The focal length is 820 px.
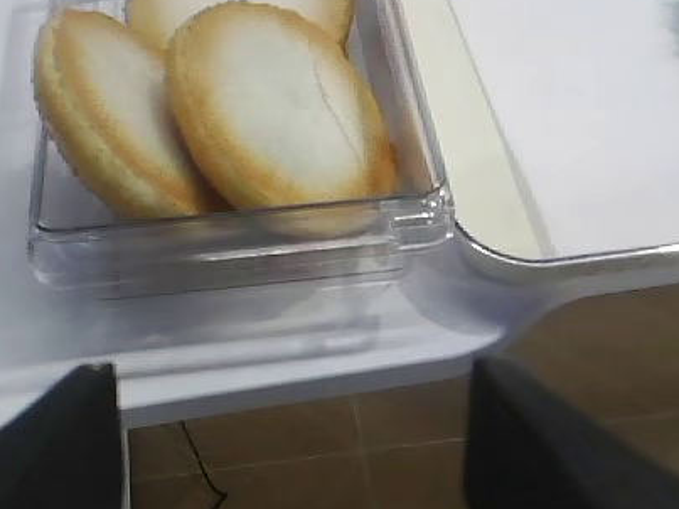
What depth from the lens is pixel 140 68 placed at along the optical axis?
0.277 metres

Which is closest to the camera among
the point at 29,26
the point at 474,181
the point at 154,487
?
the point at 474,181

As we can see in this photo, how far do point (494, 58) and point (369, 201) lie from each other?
13.9 cm

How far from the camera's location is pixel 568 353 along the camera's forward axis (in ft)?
3.774

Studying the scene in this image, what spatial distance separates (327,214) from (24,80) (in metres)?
0.181

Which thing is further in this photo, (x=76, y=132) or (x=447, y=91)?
(x=447, y=91)

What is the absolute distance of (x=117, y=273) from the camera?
0.859 feet

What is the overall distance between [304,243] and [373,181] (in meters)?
0.038

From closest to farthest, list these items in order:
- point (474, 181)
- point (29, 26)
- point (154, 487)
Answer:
point (474, 181)
point (29, 26)
point (154, 487)

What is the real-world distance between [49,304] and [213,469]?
2.685 ft

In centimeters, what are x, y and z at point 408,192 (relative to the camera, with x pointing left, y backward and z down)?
(-2.2, -27.2, -2.0)

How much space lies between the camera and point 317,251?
0.258 meters

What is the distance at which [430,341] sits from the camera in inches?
11.26

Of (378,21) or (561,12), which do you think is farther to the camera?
(561,12)

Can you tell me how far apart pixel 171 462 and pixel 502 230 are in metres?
0.865

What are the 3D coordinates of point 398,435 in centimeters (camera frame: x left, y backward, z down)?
(-7.7, -108.8, 23.7)

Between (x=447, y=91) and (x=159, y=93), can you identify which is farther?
(x=447, y=91)

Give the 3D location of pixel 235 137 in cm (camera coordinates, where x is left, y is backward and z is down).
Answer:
(3.2, -25.4, -3.6)

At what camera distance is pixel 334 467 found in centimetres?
106.6

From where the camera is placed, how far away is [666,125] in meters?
0.337

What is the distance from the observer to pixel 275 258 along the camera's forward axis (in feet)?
0.853

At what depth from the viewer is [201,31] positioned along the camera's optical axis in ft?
0.875

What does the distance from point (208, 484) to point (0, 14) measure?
2.603 feet
